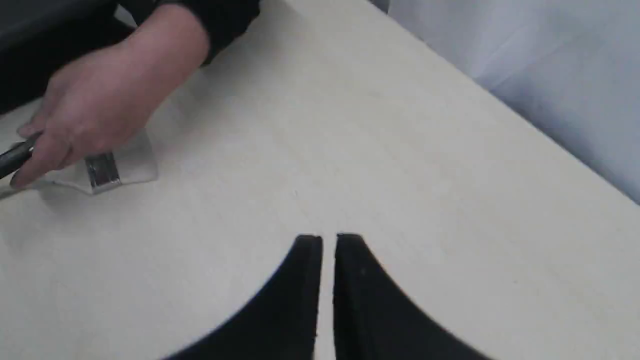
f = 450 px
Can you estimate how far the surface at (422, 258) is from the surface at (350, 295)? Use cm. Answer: Roughly 39 centimeters.
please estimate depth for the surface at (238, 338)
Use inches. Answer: Maybe 3 inches.
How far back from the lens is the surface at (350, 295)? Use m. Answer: It's about 0.08 meters away.
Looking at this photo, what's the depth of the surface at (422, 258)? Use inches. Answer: Depth: 18 inches.
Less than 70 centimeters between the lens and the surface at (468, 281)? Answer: Yes.
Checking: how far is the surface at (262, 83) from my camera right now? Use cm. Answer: 58 centimeters or so.
